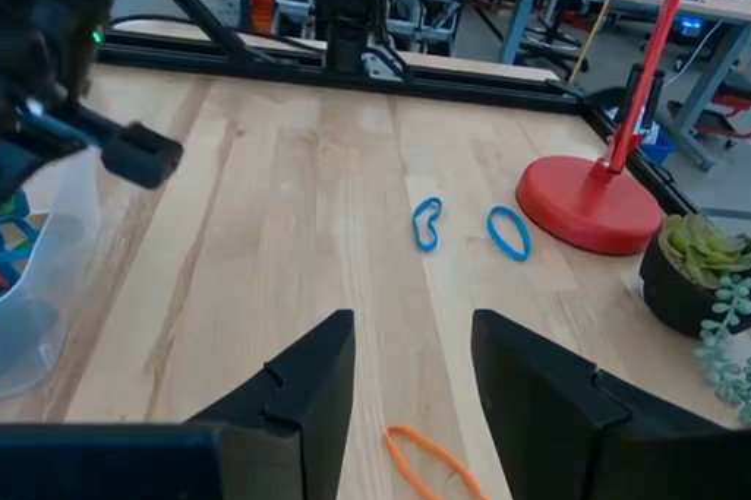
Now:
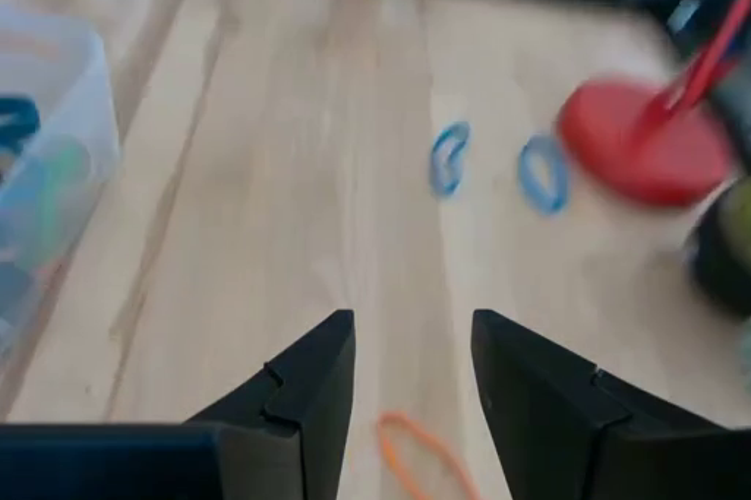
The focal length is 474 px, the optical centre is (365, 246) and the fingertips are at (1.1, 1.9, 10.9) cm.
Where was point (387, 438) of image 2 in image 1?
[395, 449]
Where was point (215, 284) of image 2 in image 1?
[234, 327]
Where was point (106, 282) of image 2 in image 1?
[137, 329]
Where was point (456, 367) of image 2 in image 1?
[451, 390]
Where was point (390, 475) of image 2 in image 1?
[402, 481]
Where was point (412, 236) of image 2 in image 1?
[401, 284]
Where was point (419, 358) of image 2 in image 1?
[417, 381]
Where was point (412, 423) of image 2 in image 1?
[417, 434]
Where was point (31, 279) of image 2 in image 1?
[58, 314]
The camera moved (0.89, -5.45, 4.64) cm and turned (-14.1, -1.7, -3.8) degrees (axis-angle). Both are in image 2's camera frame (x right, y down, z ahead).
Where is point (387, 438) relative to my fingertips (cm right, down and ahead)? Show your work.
Match in image 1: (395, 449)
Lens distortion: small
Without the rotation = (395, 449) rotated by (14.1, 1.7, 3.8) degrees = (398, 324)
Shift in y = 324 - 438 = -114 px
Pixels from centre = 324 - 246 = 78 px
Depth = (focal length * move down - pixels from centre * move ahead) / shift = (474 * (-5.45) - 78 * 4.64) / (-114) = (-2583.3 - 361.92) / (-114) = -2945.22 / (-114) = 25.8 cm
Right of the camera = (x - centre x) * depth / focal length = (387 - 365) * 25.8 / 474 = 1.2 cm
Down from the camera = (y - centre y) * depth / focal length = (438 - 246) * 25.8 / 474 = 10.5 cm
Offset = (right, down, depth) - fingertips = (1.2, 10.5, 25.8) - (1.1, 1.9, 10.9) = (0.1, 8.6, 14.9) cm
Between the fingers? no
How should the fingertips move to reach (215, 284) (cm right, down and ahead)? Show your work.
Match in image 1: (234, 327)
Lens distortion: small
Without the rotation = (234, 327) rotated by (14.1, 1.7, 3.8) degrees = (249, 201)
Shift in y = 201 - 284 = -83 px
Pixels from centre = 201 - 246 = -45 px
Depth = (focal length * move down - pixels from centre * move ahead) / shift = (474 * (-5.45) - (-45) * 4.64) / (-83) = (-2583.3 - (-208.8)) / (-83) = -2374.5 / (-83) = 28.6 cm
Right of the camera = (x - centre x) * depth / focal length = (215 - 365) * 28.6 / 474 = -9.1 cm
Down from the camera = (y - centre y) * depth / focal length = (284 - 246) * 28.6 / 474 = 2.3 cm
Offset = (right, down, depth) - fingertips = (-9.1, 2.3, 28.6) - (1.1, 1.9, 10.9) = (-10.2, 0.4, 17.7) cm
Between the fingers? no
